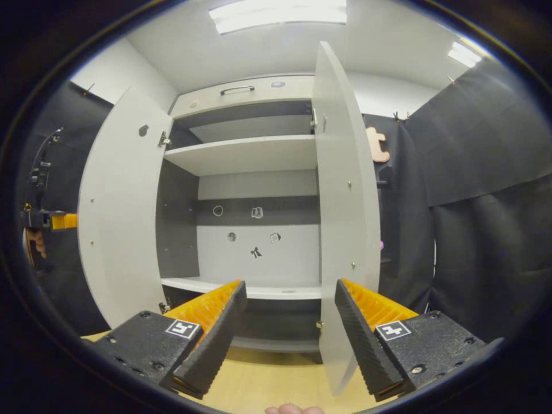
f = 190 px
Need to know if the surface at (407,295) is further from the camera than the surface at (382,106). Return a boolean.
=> false
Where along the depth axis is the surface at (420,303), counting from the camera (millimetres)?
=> ~769mm
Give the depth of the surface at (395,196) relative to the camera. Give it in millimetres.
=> ~914mm
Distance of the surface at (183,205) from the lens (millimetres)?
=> ~686mm
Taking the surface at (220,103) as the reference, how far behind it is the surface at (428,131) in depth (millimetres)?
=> ~263mm
